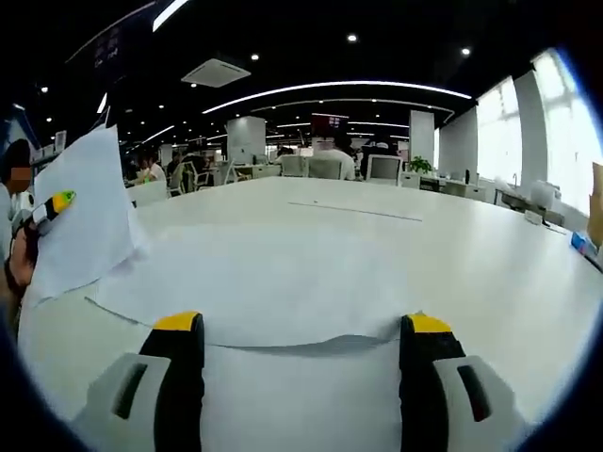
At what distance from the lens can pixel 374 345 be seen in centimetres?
10.0

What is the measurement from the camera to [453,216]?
38.5cm

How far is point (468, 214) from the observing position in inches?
16.22

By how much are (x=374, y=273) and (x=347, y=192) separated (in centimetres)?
46.1

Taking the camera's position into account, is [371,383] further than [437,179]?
No

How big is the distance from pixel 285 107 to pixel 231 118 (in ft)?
4.98

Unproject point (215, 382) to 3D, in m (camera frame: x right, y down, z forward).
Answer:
(-0.045, 0.080, 0.073)

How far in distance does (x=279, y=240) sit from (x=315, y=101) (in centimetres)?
559.4

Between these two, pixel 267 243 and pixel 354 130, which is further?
pixel 354 130

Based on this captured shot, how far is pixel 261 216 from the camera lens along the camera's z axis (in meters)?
0.35

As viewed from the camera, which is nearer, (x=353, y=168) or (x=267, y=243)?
(x=267, y=243)

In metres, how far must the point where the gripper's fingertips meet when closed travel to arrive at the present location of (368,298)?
0.04

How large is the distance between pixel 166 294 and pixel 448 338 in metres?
0.20

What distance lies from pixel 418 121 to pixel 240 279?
19.692ft

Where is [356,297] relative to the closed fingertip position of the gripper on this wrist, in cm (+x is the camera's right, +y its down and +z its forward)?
(3.2, -0.1, 1.8)

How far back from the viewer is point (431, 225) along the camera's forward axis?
1.035 feet

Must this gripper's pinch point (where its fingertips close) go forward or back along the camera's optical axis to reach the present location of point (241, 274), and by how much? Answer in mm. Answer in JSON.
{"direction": "forward", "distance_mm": 47}

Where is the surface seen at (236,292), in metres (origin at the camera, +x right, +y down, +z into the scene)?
(-0.052, 0.052, 0.149)

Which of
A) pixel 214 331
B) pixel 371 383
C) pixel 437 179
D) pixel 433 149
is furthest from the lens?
pixel 433 149

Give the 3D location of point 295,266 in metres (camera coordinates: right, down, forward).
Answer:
(-0.006, 0.037, 0.190)

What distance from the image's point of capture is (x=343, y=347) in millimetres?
101

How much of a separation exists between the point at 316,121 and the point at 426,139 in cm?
370.7

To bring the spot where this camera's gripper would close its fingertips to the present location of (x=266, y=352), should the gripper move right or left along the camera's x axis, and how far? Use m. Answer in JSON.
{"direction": "left", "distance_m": 0.032}

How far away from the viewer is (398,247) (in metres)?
0.23

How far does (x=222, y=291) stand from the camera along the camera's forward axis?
149mm

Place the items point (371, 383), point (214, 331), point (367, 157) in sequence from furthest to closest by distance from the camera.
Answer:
point (367, 157), point (214, 331), point (371, 383)

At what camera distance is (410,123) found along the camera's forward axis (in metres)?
4.33
